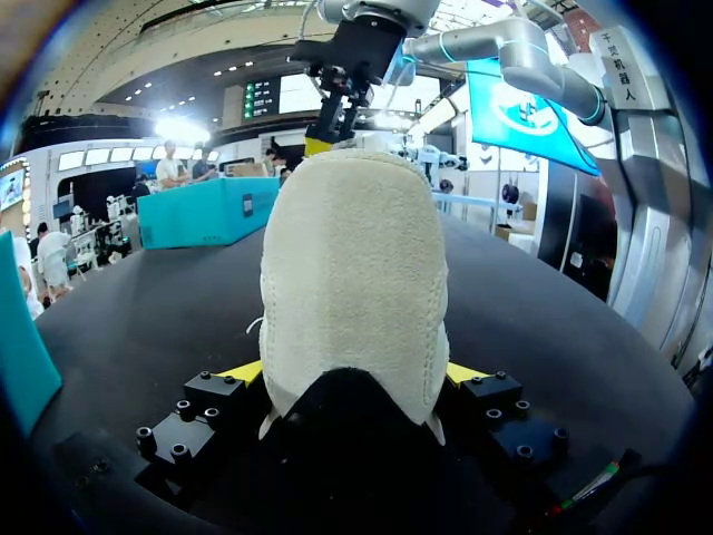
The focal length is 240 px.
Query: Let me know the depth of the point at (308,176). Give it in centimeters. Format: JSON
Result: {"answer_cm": 6.1}
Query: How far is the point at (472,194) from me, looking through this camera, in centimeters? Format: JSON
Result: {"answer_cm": 417.0}
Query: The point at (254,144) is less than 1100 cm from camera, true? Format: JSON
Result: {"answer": true}
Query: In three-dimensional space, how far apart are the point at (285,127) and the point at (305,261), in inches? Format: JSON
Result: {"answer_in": 252.9}
